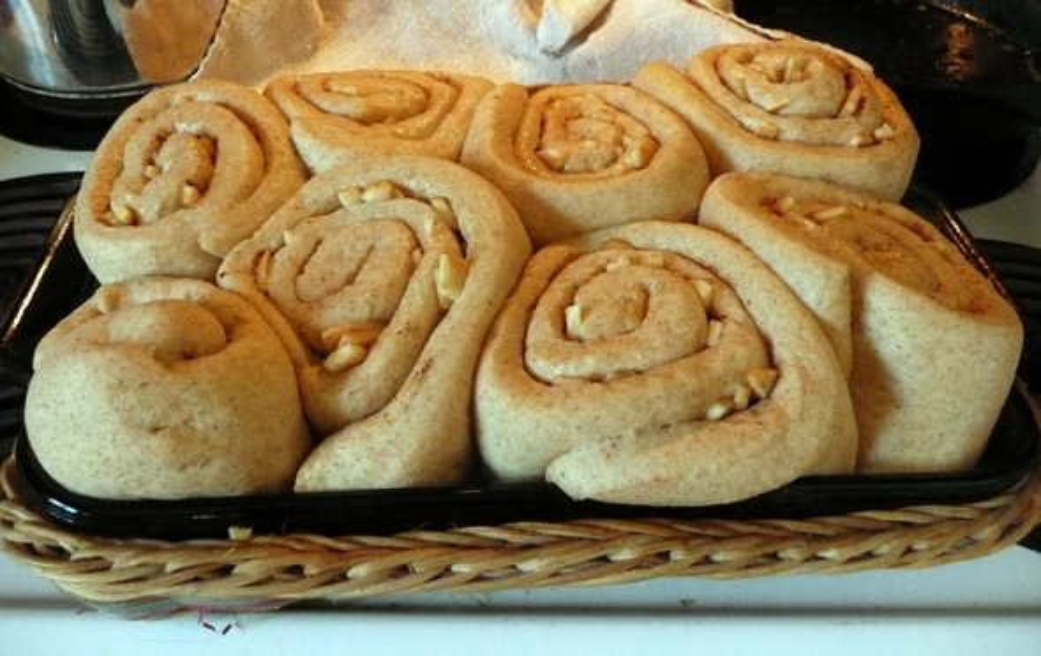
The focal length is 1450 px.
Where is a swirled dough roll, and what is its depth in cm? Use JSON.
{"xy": [659, 374], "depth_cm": 40.4}
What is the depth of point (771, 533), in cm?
39.6
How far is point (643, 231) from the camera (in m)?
0.46
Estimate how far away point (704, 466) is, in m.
0.39
